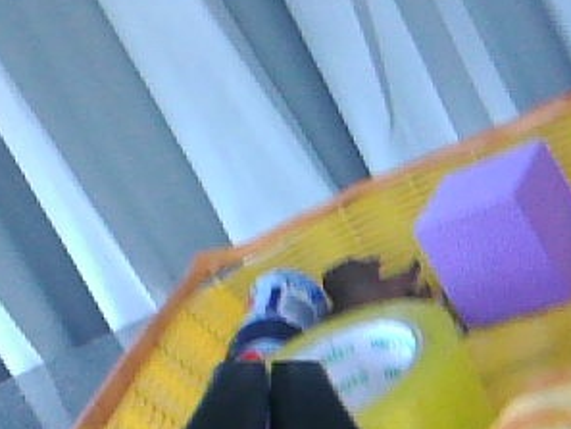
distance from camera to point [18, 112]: 756 millimeters
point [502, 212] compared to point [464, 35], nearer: point [502, 212]
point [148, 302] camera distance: 814 millimeters
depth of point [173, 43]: 743 millimeters
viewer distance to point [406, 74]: 740 millimeters
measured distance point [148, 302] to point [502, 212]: 433 millimeters
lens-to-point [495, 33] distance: 743 millimeters
